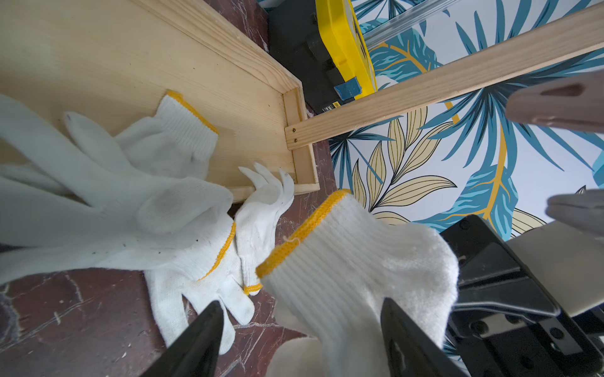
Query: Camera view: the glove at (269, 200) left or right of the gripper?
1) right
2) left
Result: 2
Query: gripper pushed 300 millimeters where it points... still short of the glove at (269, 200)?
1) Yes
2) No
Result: 2
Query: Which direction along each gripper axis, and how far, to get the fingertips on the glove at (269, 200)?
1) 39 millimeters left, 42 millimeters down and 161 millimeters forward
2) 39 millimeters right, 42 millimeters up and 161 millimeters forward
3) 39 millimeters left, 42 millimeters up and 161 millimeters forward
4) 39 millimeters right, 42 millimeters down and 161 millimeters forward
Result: 1
